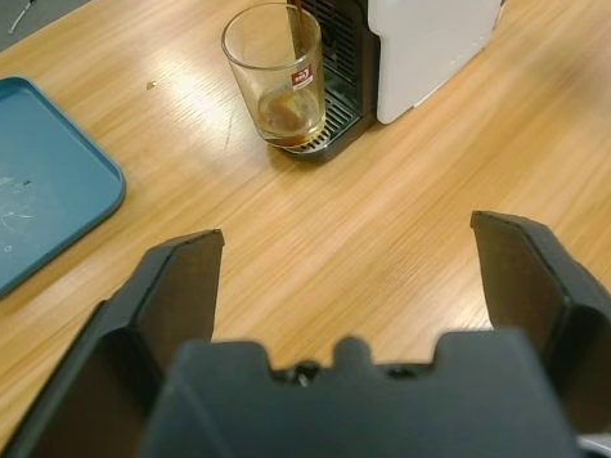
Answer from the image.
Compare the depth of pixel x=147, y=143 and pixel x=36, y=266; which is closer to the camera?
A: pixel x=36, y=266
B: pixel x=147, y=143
A
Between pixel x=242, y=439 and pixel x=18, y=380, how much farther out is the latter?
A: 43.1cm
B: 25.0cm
B
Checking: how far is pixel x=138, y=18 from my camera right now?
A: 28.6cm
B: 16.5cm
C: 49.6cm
C
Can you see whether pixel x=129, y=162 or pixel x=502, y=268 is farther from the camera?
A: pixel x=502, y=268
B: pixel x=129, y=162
B
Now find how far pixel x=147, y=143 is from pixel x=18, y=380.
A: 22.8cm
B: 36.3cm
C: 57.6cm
A
